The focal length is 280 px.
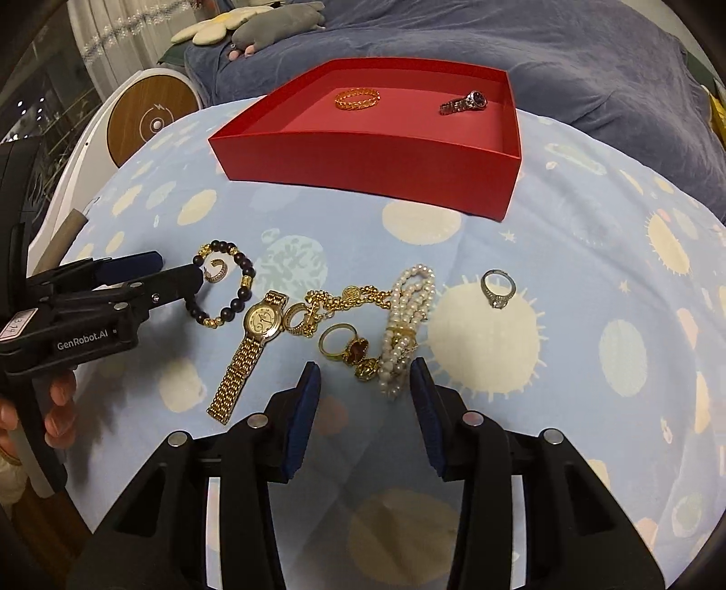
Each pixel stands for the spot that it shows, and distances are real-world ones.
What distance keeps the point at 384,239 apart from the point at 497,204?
7.5 centimetres

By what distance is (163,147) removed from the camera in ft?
1.143

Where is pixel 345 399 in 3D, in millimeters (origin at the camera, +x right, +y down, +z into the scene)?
(-8, 48, 123)

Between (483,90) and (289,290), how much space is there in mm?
334

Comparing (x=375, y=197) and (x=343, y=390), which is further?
(x=375, y=197)

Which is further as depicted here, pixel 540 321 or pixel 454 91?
pixel 454 91

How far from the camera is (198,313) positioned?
153mm

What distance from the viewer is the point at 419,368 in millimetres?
108

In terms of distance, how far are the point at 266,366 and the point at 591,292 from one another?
0.194 m

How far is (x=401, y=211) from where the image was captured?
6.98 inches

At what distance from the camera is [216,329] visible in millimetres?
150

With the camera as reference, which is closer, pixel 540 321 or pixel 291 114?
pixel 540 321

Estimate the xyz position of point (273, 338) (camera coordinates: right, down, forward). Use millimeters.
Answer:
(-48, 23, 143)

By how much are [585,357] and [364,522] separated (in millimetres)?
138

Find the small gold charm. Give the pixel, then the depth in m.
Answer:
[366, 369], 0.129 m

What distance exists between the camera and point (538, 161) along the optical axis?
0.617 feet

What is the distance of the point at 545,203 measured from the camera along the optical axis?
16.8 centimetres

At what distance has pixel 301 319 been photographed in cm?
14.7
